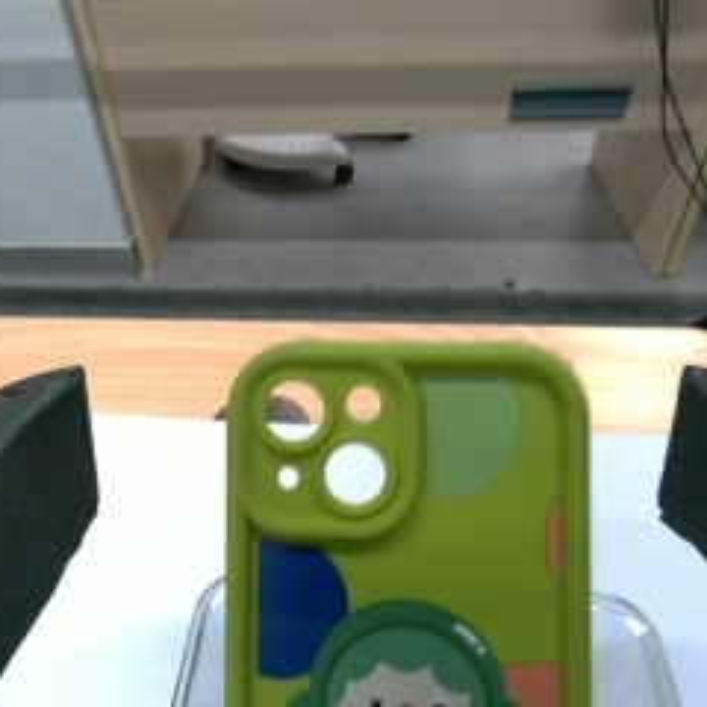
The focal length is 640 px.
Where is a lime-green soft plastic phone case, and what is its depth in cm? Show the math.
Pixel: (410, 525)
Opposite edges: (228, 524), (587, 524)
Apparent size = 587 - 228 = 359 px
Actual size ≈ 7.6 cm
Distance from the camera = focal length × actual size / apparent size = 640 × 7.6 / 359 = 13.5 cm
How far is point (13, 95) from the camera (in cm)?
125.6
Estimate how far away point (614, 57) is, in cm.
112.3
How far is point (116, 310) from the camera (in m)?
1.431
